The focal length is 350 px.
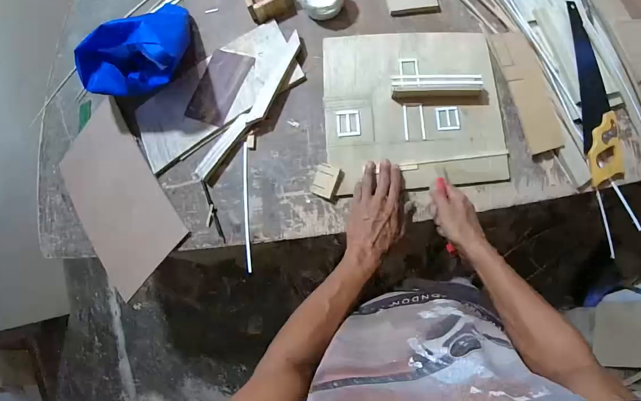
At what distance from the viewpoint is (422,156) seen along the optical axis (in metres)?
0.591

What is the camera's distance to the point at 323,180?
61.4cm

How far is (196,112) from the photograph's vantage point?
65.8 cm

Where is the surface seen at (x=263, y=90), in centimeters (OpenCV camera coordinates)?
(-11.3, -20.3, 62.7)

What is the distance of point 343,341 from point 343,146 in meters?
0.355

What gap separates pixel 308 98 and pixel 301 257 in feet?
2.965

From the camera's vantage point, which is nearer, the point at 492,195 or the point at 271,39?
the point at 492,195

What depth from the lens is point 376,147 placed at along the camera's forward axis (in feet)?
1.989

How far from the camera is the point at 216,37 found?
2.198 ft

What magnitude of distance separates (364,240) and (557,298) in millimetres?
1312

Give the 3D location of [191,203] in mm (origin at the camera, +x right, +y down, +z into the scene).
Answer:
(-258, 8, 654)

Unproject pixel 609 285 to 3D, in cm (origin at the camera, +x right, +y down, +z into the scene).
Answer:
(127.6, 42.2, 113.4)

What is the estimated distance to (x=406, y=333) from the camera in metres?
0.374

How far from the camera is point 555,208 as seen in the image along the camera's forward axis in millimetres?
1228

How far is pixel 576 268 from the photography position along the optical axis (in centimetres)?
121.9

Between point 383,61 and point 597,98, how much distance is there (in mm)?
462

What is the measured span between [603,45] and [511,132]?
380 millimetres

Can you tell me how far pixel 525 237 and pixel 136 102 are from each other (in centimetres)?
148.9

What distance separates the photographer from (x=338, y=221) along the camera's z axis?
61.5 cm
